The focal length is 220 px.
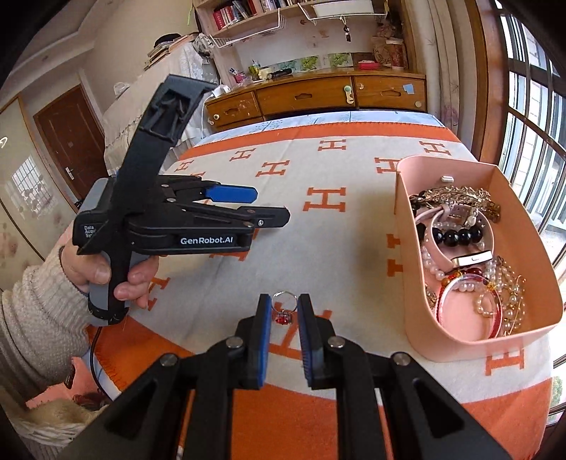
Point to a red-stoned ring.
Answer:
(282, 308)

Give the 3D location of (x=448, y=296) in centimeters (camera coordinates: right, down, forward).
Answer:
(12.2, 3.9, 12.2)

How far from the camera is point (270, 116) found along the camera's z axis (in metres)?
1.023

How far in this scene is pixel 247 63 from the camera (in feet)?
3.812

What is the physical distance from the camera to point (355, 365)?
0.209 feet

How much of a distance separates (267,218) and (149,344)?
16.7 centimetres

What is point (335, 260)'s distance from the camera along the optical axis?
178 millimetres

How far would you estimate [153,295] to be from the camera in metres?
0.206

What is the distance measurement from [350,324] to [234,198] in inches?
6.74

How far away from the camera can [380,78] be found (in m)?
0.661

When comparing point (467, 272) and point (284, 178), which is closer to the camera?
point (467, 272)

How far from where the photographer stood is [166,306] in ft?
0.625

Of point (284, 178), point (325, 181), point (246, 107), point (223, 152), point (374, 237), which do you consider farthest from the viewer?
point (246, 107)

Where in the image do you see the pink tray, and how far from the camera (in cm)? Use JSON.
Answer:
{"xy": [410, 283], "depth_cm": 12.2}

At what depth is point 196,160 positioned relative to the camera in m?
0.455

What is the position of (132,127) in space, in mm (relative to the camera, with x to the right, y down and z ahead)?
(-1239, -952, 1256)

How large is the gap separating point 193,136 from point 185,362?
4.532 feet

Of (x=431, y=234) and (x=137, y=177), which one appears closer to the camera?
(x=137, y=177)

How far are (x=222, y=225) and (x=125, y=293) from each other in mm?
98
